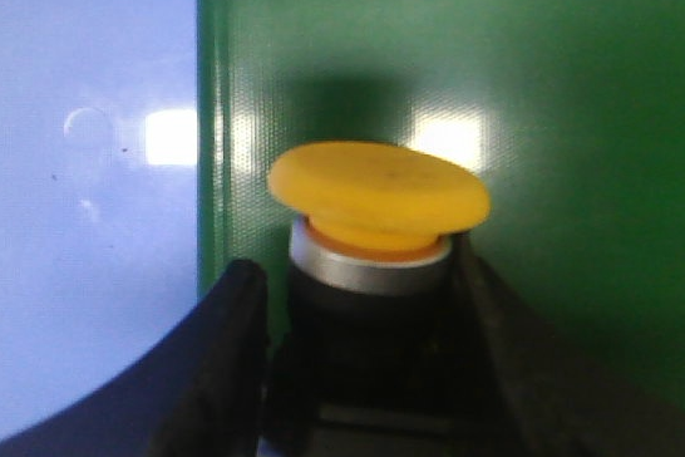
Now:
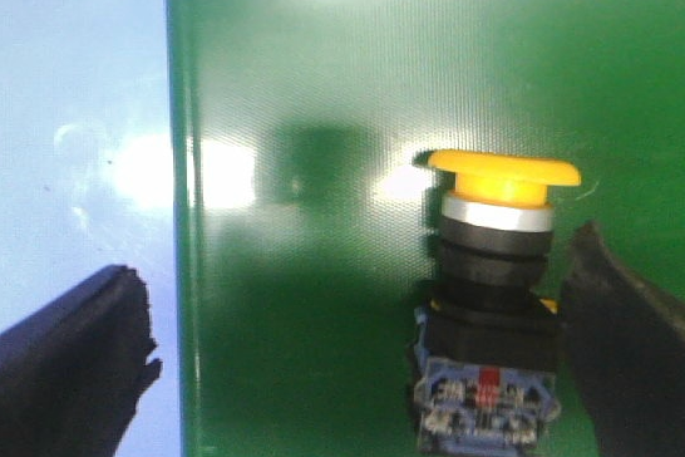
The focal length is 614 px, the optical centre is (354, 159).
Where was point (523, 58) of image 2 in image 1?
[612, 49]
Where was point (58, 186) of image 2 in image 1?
[67, 175]
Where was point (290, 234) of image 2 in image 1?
hidden
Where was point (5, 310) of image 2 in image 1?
[6, 310]
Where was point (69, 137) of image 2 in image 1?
[80, 122]
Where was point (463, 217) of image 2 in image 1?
moved
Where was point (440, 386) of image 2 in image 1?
moved
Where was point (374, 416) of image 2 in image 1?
hidden
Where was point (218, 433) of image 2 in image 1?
out of view
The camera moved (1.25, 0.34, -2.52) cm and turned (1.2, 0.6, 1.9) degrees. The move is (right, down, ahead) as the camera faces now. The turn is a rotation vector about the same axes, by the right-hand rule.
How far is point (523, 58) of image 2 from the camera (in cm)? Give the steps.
In image 1: (612, 49)
Lens distortion: small
Corrected for the turn = (612, 49) rotated by (-1.2, -0.6, -1.9) degrees = (600, 54)
Parallax in x = 600 − 523 = 77 px
Pixels from centre = 600 − 354 = 246 px
Depth = (focal length × move right − pixels from centre × move ahead) ÷ parallax = (614 × 1.25 − 246 × (-2.52)) ÷ 77 = (767.5 − (-619.92)) ÷ 77 = 1387.42 ÷ 77 = 18.0 cm
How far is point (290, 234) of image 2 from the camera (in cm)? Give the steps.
In image 1: hidden, so can't triangulate
Depth by eye ≈ 18.2 cm
